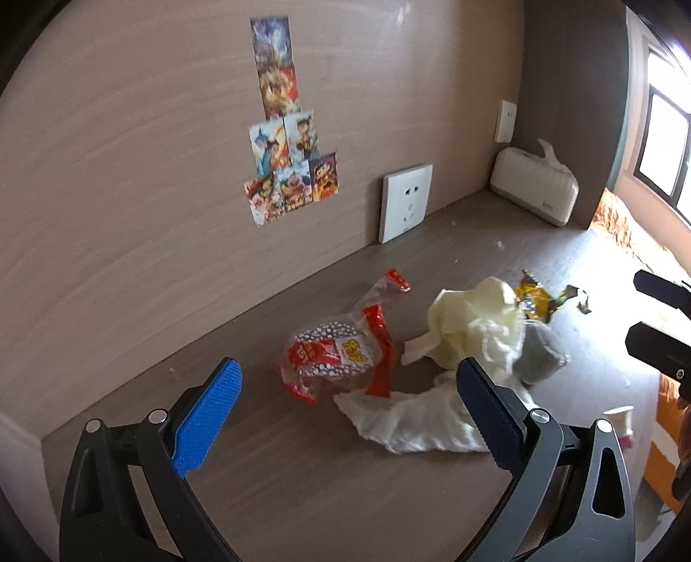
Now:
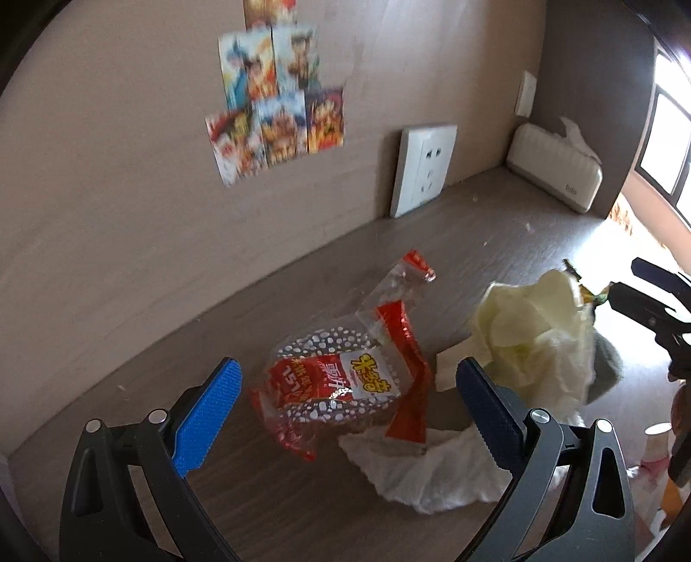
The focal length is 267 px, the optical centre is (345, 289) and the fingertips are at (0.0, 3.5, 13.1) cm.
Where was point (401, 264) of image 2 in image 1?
[383, 279]
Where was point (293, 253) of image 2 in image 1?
[305, 272]
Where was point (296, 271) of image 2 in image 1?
[306, 284]
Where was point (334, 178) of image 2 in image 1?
[333, 217]
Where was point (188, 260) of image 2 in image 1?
[232, 276]
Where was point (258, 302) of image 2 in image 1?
[279, 306]
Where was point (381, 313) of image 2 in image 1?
[364, 313]
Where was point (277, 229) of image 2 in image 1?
[293, 255]
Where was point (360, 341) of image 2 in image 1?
[349, 331]
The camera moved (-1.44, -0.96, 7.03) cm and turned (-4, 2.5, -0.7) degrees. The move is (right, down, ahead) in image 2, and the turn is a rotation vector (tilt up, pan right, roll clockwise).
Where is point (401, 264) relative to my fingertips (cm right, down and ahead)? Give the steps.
In image 1: (383, 279)
Lens distortion: small
Corrected for the turn = (383, 279) rotated by (4, -2.5, 0.7) degrees = (372, 261)
Shift in x = 372 - 401 = -29 px
Pixels from centre = 372 - 345 = 27 px
Depth = (focal length × move right - pixels from centre × move ahead) / shift = (267 × (-1.44) - 27 × 7.03) / (-29) = (-384.48 - 189.81) / (-29) = -574.29 / (-29) = 19.8 cm
Right of the camera = (x - centre x) × depth / focal length = (401 - 345) × 19.8 / 267 = 4.2 cm
Down from the camera = (y - centre y) × depth / focal length = (264 - 289) × 19.8 / 267 = -1.9 cm
Offset = (right, down, depth) - fingertips = (4.2, -1.9, 19.8) - (0.0, 3.5, 13.1) = (4.2, -5.4, 6.7) cm
Between the fingers? no
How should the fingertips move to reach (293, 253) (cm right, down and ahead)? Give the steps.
In image 1: (305, 272)
Lens distortion: small
Corrected for the turn = (305, 272) rotated by (4, -2.5, 0.7) degrees = (293, 252)
Shift in y = 252 - 253 = -1 px, too small to triangulate
Depth by eye ≈ 19.4 cm
Right of the camera = (x - centre x) × depth / focal length = (293 - 345) × 19.4 / 267 = -3.8 cm
Down from the camera = (y - centre y) × depth / focal length = (253 - 289) × 19.4 / 267 = -2.6 cm
Offset = (right, down, depth) - fingertips = (-3.8, -2.6, 19.4) - (0.0, 3.5, 13.1) = (-3.8, -6.1, 6.3) cm
Between the fingers? no
